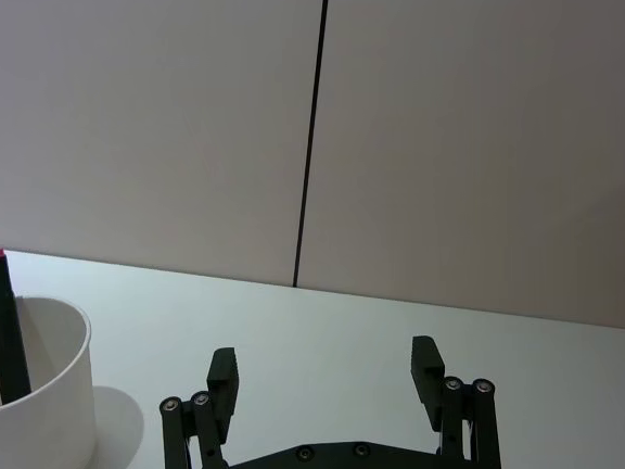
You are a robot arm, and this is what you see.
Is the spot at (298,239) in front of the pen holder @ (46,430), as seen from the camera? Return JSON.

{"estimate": false}

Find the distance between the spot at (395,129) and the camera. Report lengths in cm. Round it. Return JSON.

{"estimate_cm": 38}

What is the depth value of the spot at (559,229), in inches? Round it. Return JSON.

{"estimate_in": 16}

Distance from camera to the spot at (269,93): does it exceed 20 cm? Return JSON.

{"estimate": true}

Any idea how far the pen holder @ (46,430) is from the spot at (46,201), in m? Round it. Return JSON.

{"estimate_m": 0.29}

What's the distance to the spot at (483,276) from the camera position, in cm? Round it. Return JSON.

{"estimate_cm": 46}

